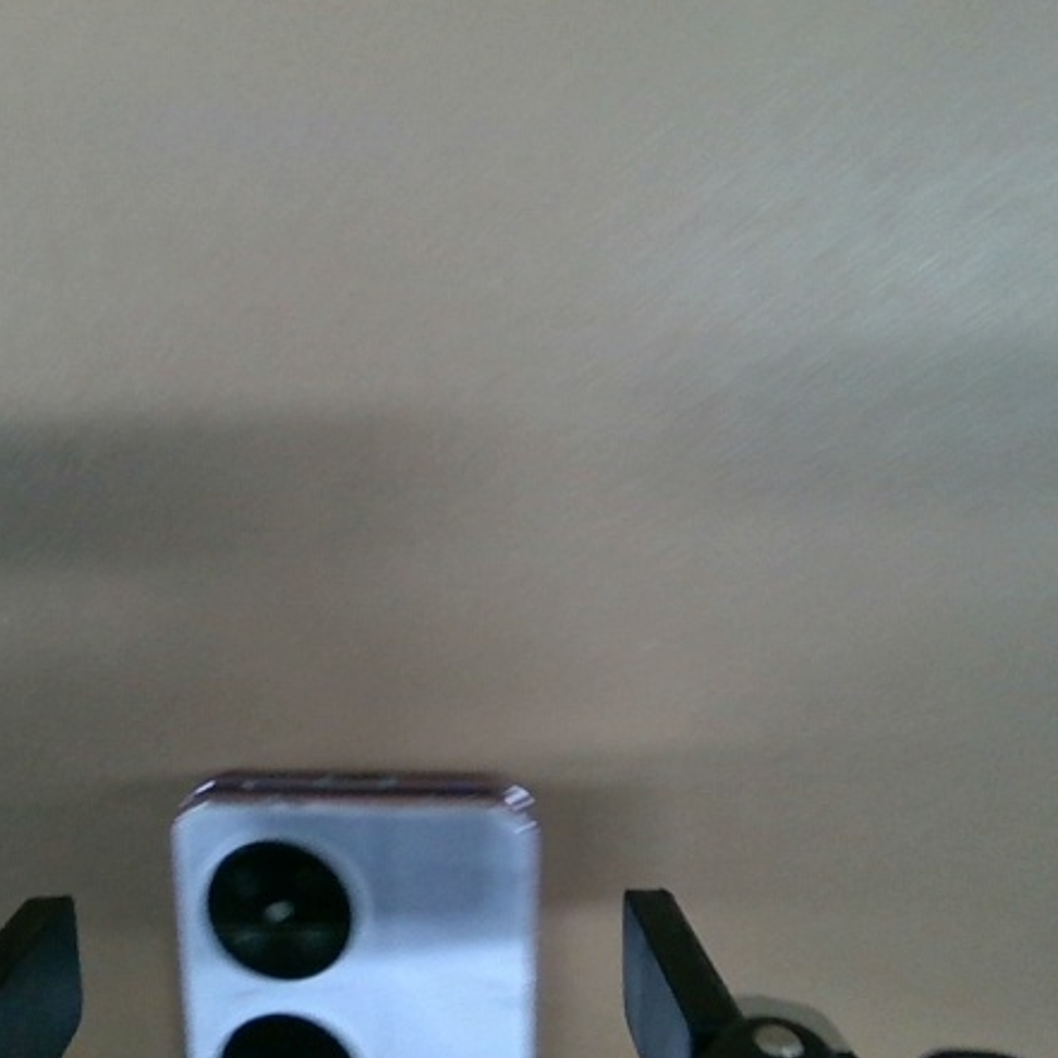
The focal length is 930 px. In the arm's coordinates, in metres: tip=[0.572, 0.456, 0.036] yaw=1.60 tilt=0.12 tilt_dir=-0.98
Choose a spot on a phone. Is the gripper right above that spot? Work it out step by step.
Phone: pixel (355, 963)
Going straight down, the gripper lands at: (369, 848)
Error right in the image ≈ -0.004 m
Error up in the image ≈ -0.026 m
Image right, in the arm's axes = (cos(yaw), sin(yaw)) = (cos(1.60), sin(1.60)) = (-0.029, 1.000)
Image up, in the arm's axes = (-sin(yaw), cos(yaw)) = (-1.000, -0.029)
Move = error right * image right + error up * image up = -0.004 * (-0.029, 1.000) + (-0.026) * (-1.000, -0.029) = (0.026, -0.003) m
Target = tip + move = (0.572, 0.456) + (0.026, -0.003) = (0.598, 0.453) m
Length of the move = sqrt(0.026^2 + (-0.003)^2) = 0.026 m
Lined up (within 0.02 m)? 0.026 >= 0.02, so no
